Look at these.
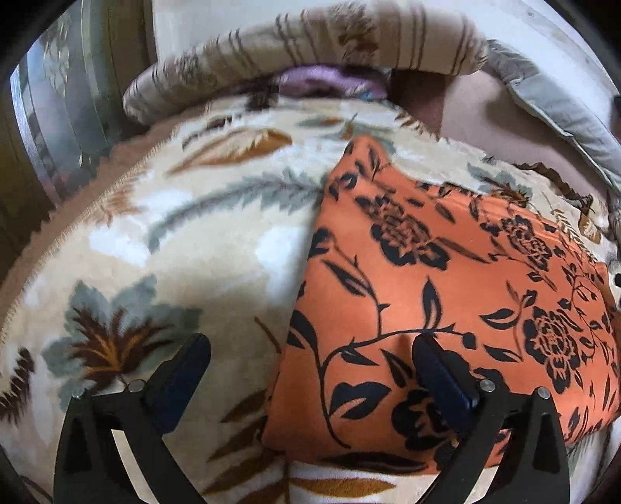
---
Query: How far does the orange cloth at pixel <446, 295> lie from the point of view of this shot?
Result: Close to 0.131 m.
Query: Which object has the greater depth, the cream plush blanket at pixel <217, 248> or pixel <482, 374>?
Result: I think the cream plush blanket at pixel <217, 248>.
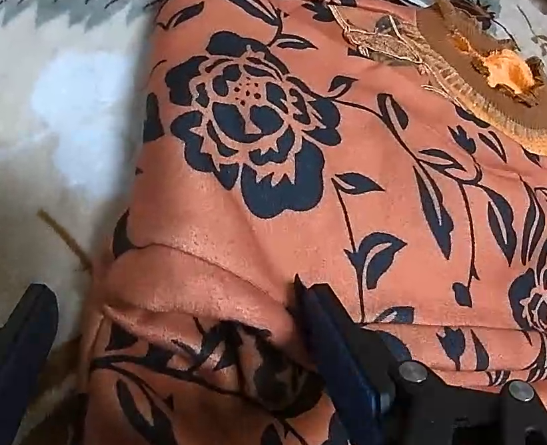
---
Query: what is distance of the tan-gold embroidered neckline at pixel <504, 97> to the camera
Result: Roughly 0.256 m from the viewpoint.
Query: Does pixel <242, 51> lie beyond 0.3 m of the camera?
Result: no
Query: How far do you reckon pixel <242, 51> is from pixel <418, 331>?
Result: roughly 0.123 m
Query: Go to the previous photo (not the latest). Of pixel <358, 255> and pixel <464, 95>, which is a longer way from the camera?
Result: The farther one is pixel <464, 95>.
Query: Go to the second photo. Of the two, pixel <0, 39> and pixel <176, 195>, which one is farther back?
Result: Probably pixel <0, 39>.
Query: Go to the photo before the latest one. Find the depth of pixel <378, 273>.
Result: Pixel <378, 273> sits about 0.133 m away.
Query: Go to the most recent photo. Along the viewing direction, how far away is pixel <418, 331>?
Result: That's 0.131 m.
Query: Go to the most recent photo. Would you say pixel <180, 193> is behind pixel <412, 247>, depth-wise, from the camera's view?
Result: no
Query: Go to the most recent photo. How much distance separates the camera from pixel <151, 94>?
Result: Maybe 0.135 m.
